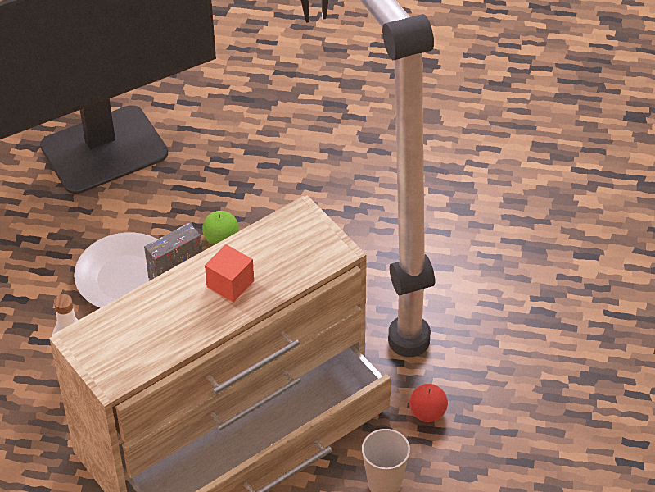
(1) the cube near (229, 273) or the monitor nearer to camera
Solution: cube
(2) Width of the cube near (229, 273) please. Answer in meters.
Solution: 0.08
